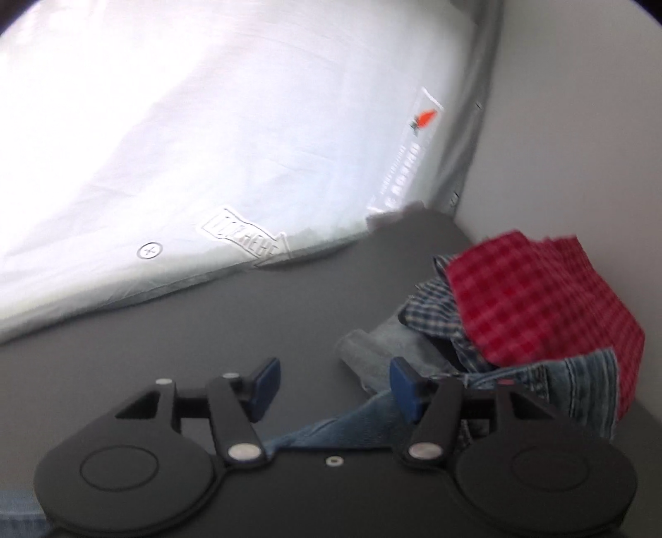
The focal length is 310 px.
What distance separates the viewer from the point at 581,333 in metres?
0.179

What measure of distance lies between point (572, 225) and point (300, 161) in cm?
40.3

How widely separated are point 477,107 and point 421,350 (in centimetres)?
42.4

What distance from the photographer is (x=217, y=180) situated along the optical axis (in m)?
0.296

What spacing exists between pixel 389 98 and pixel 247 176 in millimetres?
222

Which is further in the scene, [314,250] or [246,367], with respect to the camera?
[314,250]

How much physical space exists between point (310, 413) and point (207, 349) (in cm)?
12.2

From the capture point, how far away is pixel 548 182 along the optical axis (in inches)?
14.64

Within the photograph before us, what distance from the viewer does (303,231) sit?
434 mm

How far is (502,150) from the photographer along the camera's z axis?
1.384ft

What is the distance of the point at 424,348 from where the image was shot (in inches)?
11.35

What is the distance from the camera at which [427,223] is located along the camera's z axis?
519 mm

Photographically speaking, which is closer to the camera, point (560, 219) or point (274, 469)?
point (274, 469)

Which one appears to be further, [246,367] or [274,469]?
[246,367]

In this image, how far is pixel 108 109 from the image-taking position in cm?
17.0

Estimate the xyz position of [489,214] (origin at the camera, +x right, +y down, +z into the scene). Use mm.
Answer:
(266, -129, 477)

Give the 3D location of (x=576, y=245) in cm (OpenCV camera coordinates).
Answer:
(29.6, -5.3, 29.1)

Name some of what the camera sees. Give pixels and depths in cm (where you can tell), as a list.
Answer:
- blue plaid shirt (430, 306): 28.9 cm
- red checked cloth (538, 298): 19.5 cm
- grey garment (372, 352): 28.8 cm
- pale wall (579, 123)
